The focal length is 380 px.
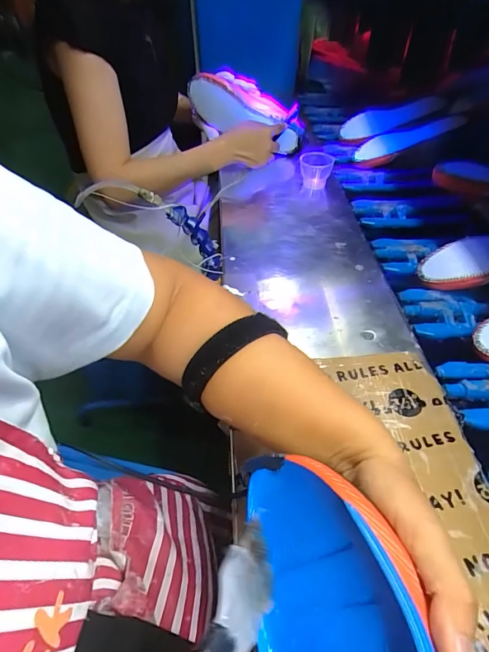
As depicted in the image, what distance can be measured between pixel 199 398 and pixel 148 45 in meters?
0.69

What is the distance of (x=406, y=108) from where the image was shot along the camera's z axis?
93.1cm

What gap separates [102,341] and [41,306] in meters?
0.06

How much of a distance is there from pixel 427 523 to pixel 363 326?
0.34 meters

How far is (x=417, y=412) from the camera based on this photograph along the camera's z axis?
15.89 inches

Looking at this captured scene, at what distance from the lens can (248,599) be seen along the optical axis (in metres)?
0.20

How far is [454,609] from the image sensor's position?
0.16 meters

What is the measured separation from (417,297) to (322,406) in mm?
418

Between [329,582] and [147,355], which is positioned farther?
[147,355]

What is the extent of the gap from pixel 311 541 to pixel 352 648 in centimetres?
4.8

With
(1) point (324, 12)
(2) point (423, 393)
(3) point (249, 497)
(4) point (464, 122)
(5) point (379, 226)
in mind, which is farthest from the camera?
(1) point (324, 12)

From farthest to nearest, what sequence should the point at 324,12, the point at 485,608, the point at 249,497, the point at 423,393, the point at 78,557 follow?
the point at 324,12 → the point at 423,393 → the point at 485,608 → the point at 249,497 → the point at 78,557

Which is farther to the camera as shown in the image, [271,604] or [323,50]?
[323,50]

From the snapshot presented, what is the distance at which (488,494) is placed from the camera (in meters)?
0.34

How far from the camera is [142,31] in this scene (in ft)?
2.13

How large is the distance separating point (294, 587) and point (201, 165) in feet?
2.17

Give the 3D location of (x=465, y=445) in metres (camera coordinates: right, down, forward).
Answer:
(0.218, 0.118, 0.378)

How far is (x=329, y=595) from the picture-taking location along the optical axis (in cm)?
19.7

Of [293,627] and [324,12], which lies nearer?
[293,627]

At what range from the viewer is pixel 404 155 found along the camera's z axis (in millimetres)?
828

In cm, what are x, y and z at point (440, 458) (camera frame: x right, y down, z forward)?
(18.8, 12.8, 36.9)

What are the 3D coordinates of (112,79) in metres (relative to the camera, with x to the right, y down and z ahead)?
(-0.200, -0.373, 0.580)

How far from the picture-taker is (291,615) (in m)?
0.21
